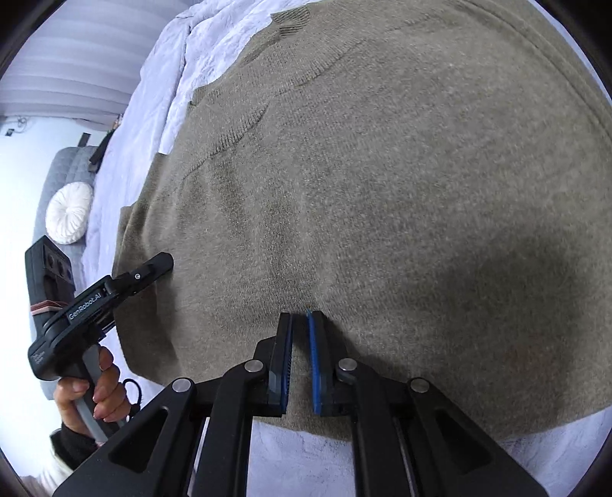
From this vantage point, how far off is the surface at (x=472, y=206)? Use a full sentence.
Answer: Measured from the camera, the surface at (x=472, y=206) is 2.8 inches away.
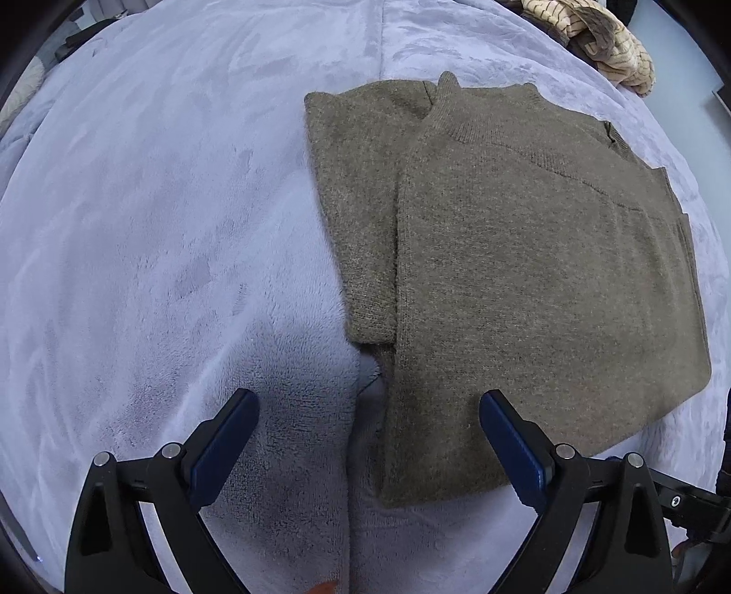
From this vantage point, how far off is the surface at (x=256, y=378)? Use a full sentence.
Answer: Measured from the camera, the surface at (x=256, y=378) is 4.4 inches away.
